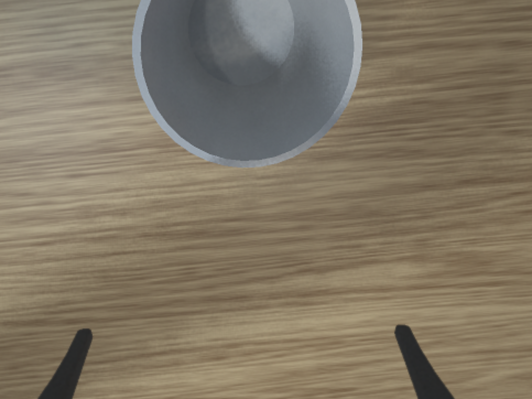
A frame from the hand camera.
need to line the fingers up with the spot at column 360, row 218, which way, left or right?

right

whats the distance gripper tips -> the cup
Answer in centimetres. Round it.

15 cm

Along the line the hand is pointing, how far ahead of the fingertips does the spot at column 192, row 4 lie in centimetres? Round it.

14 cm

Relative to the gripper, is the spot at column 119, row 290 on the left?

yes

